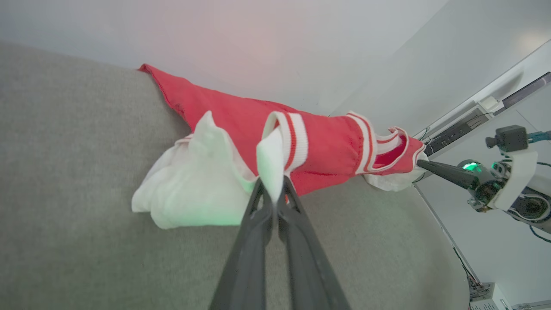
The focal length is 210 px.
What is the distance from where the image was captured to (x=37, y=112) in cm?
19.3

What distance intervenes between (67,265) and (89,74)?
21.1 centimetres

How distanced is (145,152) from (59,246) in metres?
0.11

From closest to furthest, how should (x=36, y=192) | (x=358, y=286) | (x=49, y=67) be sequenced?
(x=36, y=192) → (x=49, y=67) → (x=358, y=286)

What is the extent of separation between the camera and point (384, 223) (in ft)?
1.32

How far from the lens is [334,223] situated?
0.33m

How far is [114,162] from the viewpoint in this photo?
20.4 cm

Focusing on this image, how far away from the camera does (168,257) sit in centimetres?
17.7

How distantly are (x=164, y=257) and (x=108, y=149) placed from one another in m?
0.12

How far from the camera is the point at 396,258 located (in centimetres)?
35.4

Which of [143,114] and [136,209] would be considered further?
[143,114]

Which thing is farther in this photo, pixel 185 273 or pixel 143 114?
pixel 143 114

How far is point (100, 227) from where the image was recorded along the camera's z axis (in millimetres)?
164

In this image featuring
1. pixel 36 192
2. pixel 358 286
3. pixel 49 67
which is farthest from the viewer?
pixel 358 286

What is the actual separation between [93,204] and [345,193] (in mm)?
370

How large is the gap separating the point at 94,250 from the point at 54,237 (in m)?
0.03

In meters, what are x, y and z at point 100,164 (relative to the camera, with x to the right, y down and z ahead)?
(-0.162, 0.014, 0.196)

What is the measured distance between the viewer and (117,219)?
0.17m

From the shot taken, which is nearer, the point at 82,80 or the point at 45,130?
the point at 45,130

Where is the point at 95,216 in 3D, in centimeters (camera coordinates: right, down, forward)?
(-14.4, 5.4, 16.7)

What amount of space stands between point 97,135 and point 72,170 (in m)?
0.05

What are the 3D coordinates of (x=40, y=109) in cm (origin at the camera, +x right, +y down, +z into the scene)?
(-22.8, -4.0, 19.7)

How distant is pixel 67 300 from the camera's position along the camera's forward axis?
5.09 inches
